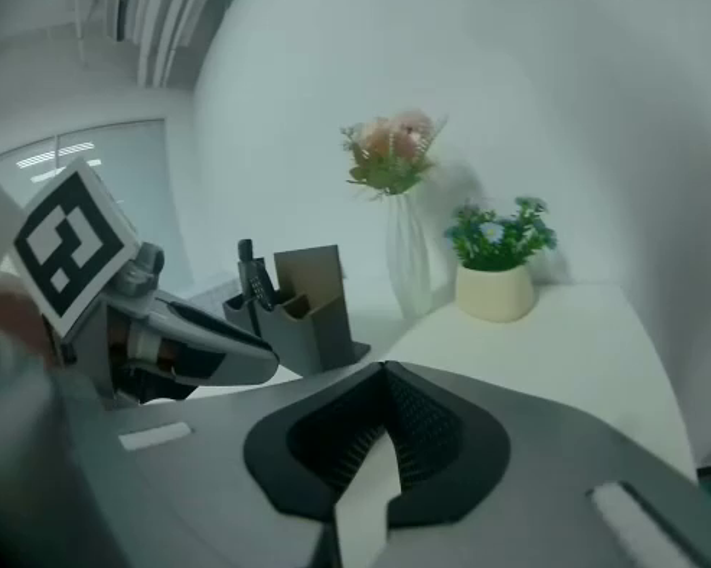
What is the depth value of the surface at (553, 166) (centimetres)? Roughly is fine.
24 cm
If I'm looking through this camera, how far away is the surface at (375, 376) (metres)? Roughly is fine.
0.10 m
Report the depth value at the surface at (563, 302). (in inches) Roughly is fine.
10 in
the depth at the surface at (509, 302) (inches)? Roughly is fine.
10 in
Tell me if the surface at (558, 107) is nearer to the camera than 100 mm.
no
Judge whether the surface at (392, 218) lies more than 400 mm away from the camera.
no
